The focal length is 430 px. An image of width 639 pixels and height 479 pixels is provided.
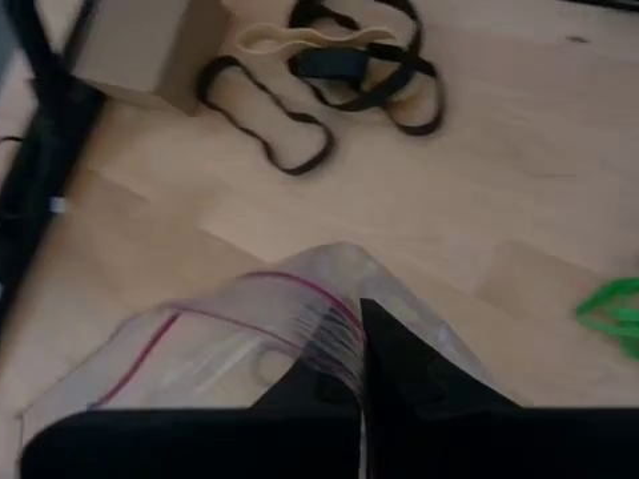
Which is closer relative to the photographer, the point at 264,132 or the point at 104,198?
the point at 264,132

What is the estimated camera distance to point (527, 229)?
0.266 meters

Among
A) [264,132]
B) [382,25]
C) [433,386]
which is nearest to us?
[433,386]

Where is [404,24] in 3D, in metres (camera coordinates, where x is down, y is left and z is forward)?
(-0.159, -0.063, 0.318)

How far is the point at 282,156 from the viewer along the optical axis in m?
0.345

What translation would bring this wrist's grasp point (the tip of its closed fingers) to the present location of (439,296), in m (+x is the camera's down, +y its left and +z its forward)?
(0.017, -0.067, 0.171)

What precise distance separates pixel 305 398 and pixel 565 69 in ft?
0.970

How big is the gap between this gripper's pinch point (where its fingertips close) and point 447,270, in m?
0.186

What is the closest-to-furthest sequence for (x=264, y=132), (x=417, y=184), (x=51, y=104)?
(x=417, y=184)
(x=264, y=132)
(x=51, y=104)

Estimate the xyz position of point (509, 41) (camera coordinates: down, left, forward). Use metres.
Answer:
(-0.134, -0.129, 0.290)

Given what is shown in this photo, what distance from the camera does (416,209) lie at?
0.296m

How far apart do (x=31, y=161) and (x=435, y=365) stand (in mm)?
493

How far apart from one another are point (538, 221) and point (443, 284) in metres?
0.069

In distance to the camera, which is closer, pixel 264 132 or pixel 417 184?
pixel 417 184

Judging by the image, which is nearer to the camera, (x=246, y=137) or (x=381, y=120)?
(x=381, y=120)

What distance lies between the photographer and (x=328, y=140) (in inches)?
12.73

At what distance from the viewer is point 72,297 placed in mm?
413

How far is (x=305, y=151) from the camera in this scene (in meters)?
0.338

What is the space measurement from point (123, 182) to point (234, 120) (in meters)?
0.132

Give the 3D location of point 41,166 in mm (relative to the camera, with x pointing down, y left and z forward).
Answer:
(-72, 275, 426)

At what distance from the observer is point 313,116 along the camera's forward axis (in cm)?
34.0

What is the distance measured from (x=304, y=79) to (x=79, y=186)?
0.263 meters

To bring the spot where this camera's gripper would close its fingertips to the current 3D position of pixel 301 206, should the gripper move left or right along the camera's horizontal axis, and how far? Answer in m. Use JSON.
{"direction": "left", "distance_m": 0.025}

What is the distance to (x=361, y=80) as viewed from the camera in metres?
0.305

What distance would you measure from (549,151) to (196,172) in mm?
275

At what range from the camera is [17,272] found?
433mm

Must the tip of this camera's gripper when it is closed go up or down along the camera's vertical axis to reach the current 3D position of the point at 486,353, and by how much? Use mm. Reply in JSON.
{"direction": "down", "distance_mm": 50}
